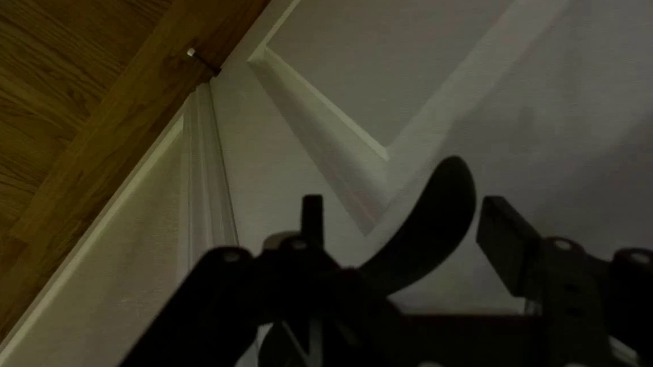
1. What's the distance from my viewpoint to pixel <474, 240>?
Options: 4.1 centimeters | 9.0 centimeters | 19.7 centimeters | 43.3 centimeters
19.7 centimeters
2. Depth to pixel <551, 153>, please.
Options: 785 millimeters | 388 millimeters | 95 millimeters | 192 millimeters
192 millimeters
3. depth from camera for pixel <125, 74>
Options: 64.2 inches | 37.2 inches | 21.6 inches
37.2 inches
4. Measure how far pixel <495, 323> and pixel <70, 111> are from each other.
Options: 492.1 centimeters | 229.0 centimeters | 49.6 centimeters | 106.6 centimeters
106.6 centimeters
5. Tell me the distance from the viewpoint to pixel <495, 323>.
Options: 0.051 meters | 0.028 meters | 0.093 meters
0.093 meters
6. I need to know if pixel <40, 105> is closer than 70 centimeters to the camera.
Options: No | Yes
No
